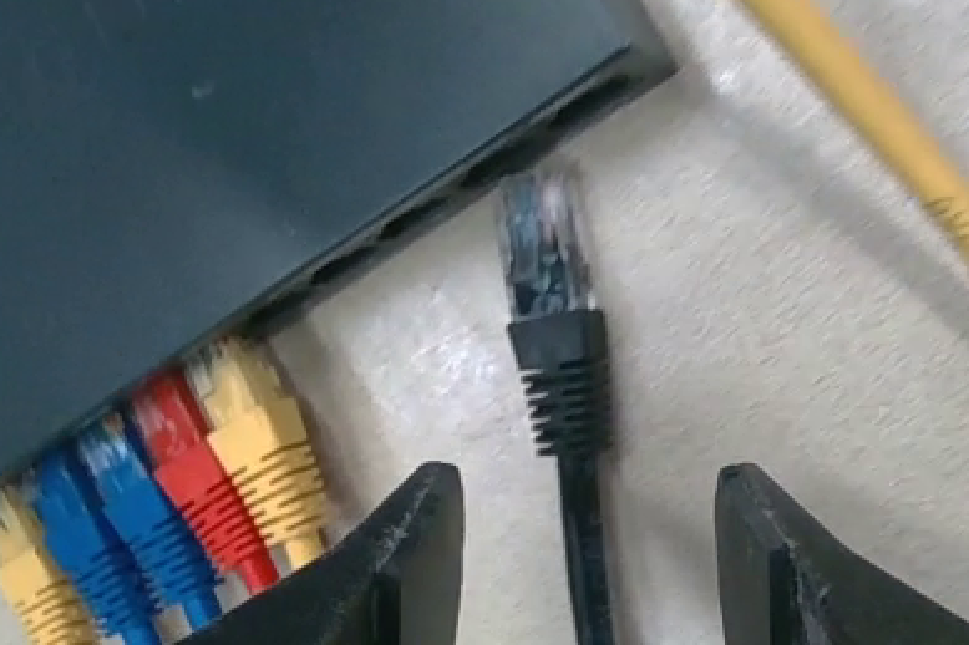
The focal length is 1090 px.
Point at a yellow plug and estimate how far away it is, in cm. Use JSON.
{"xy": [252, 412], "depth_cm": 17.4}
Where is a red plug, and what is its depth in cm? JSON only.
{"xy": [195, 481], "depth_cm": 18.0}
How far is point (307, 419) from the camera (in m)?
0.191
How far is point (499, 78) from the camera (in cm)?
14.5
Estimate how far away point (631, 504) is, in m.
0.173
